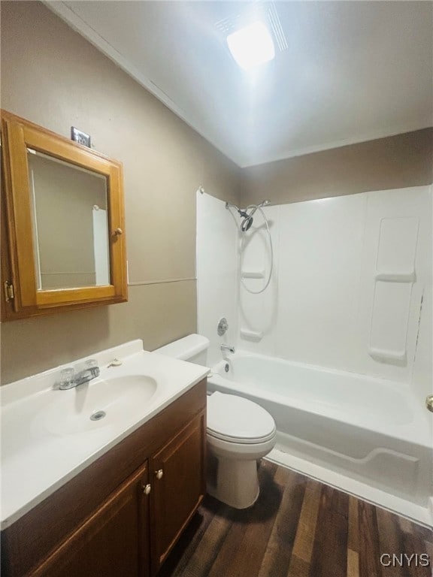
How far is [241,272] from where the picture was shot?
2.49 metres

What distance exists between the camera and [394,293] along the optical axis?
6.03ft

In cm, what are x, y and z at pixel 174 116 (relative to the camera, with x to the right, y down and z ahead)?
(-28, -114, 153)

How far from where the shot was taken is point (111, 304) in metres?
1.16

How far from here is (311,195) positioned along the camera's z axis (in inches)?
83.0

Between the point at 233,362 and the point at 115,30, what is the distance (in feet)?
7.83

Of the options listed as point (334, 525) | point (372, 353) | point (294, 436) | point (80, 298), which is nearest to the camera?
point (80, 298)

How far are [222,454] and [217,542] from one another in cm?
37

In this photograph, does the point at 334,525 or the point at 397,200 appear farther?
the point at 397,200

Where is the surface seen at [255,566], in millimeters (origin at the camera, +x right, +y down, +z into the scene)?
(176, 1239, 1034)

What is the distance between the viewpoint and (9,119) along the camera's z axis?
2.45ft

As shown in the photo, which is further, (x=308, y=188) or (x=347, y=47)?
(x=308, y=188)

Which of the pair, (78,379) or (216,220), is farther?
(216,220)

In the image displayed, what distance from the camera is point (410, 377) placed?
1822 mm

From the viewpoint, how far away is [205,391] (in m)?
1.16

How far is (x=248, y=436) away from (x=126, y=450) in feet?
2.24

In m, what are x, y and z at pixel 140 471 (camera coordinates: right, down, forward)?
(-0.26, 0.63, 0.80)

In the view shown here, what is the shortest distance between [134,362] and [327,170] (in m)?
2.14

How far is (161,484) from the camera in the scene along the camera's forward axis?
0.89 meters

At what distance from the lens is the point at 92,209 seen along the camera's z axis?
3.51 ft

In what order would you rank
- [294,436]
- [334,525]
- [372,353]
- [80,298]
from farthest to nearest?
[372,353] > [294,436] > [334,525] > [80,298]

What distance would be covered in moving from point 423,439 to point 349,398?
2.34 ft

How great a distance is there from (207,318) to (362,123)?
6.17 feet
